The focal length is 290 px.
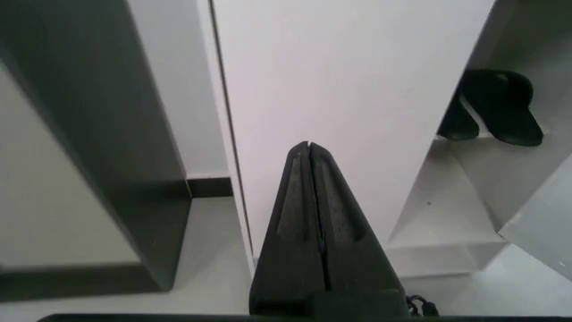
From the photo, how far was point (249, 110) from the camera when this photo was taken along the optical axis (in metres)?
0.298

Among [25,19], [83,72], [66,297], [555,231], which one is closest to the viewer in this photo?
[25,19]

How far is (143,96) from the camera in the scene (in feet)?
1.635

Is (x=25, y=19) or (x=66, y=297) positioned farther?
(x=66, y=297)

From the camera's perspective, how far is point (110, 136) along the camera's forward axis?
39.8cm

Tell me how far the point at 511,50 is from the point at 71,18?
0.647 m

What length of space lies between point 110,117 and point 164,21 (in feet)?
0.637

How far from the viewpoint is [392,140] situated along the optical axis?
0.339 meters

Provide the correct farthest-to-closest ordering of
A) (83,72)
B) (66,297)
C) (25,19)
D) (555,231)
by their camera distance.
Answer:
(66,297) → (555,231) → (83,72) → (25,19)

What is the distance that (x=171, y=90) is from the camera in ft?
1.843

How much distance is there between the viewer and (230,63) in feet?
0.863

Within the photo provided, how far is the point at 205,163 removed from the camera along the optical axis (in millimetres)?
692

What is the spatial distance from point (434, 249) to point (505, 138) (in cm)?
29.0

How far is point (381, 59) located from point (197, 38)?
1.159 ft

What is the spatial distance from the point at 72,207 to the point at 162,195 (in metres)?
0.184

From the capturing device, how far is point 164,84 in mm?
552

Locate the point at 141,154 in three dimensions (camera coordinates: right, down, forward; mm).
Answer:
(-243, -17, 488)

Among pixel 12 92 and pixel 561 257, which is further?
pixel 561 257

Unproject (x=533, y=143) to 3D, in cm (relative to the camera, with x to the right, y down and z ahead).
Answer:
(34.1, -2.8, 39.3)

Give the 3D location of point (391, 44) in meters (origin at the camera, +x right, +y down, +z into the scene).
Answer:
(0.096, -0.108, 0.261)

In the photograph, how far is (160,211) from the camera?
0.552 meters

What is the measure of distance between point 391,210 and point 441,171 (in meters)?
0.267

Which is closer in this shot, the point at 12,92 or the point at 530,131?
the point at 12,92
